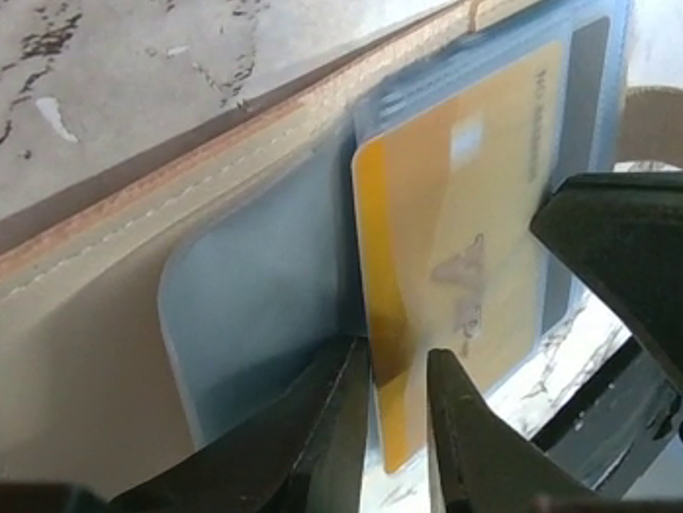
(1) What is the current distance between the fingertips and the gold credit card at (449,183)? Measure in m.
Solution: 0.038 m
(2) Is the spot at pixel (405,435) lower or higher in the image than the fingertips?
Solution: lower
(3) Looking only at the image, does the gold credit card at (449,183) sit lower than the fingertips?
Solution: no
